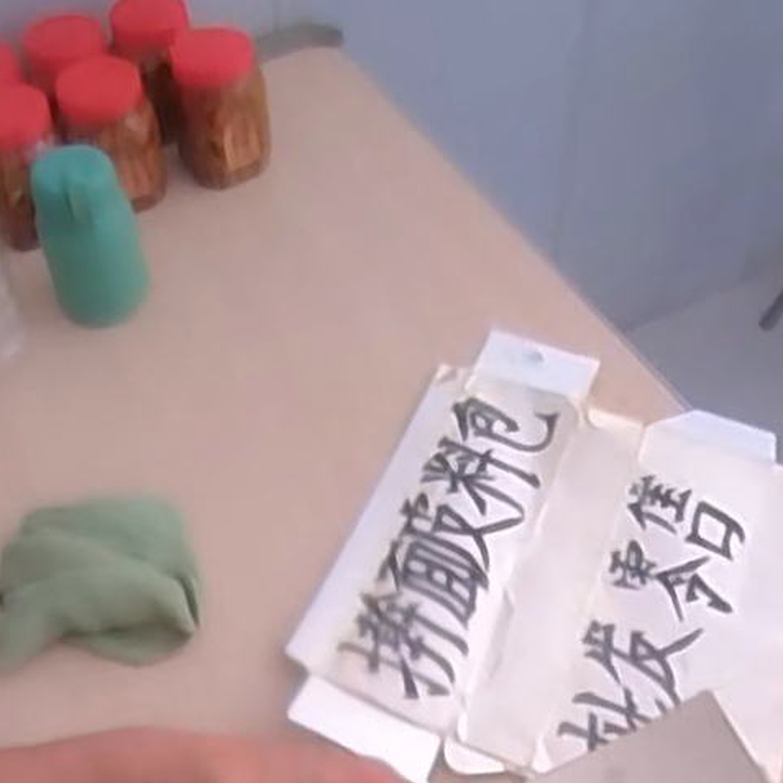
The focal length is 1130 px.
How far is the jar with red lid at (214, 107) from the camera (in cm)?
99.4
